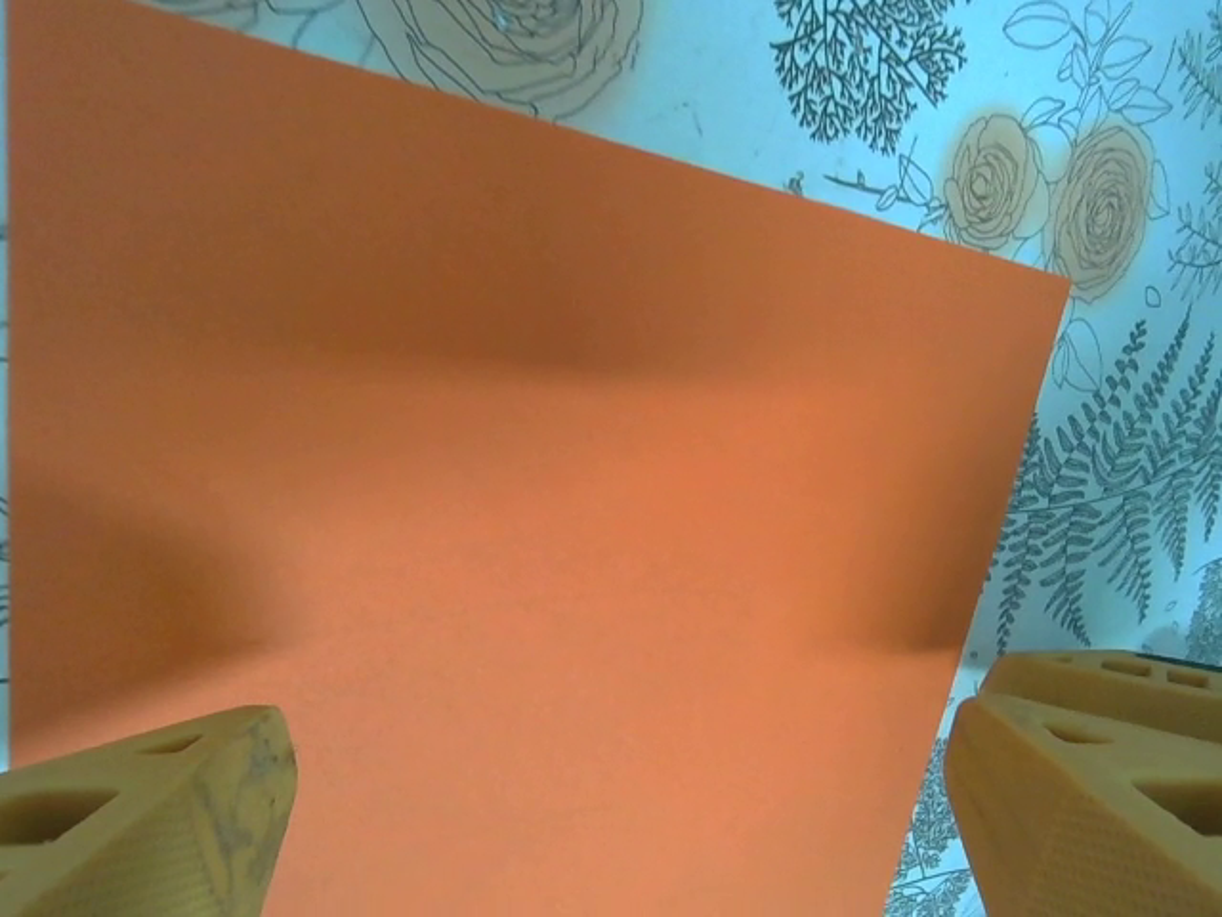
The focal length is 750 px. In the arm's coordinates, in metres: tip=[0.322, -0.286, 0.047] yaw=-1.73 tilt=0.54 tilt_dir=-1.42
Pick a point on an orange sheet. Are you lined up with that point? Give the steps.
Orange sheet: at (569, 467)
Where the gripper would land: (507, 616)
Gap right in the picture ≈ 0.012 m
Gap up in the picture ≈ 0.024 m
Picture right, in the arm's axes = (cos(yaw), sin(yaw)) = (cos(-1.73), sin(-1.73)) = (-0.159, -0.987)
Picture up, in the arm's axes = (-sin(yaw), cos(yaw)) = (0.987, -0.159)
Move = gap right × picture right + gap up × picture up = 0.012 × (-0.159, -0.987) + 0.024 × (0.987, -0.159) = (0.022, -0.016) m
Goal = tip + move = (0.322, -0.286) + (0.022, -0.016) = (0.344, -0.302) m
Distance to move = √(0.022² + (-0.016)²) = 0.027 m
Lined up (within 0.02 m)? 0.027 ≥ 0.02, so no
